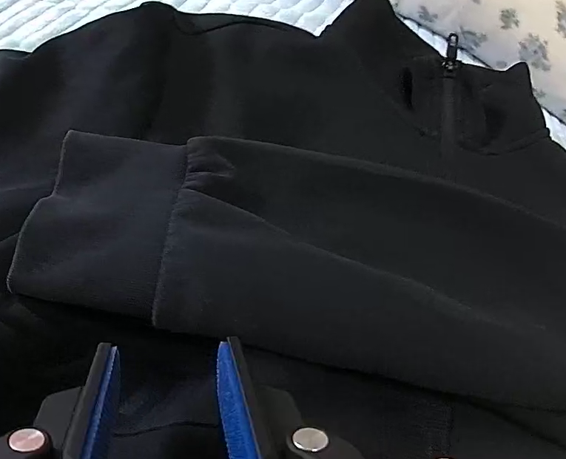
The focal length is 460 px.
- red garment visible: false
- the sweatshirt @ (244, 92) depth estimate: 25 centimetres
